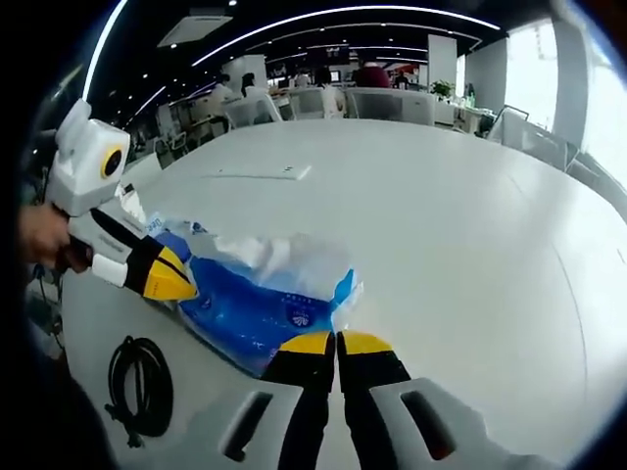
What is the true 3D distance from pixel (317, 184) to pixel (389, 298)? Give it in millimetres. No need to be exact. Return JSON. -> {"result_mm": 243}
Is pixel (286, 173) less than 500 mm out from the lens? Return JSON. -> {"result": true}
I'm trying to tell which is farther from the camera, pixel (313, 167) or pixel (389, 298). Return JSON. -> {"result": "pixel (313, 167)"}
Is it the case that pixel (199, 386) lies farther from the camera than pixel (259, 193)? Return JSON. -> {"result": false}
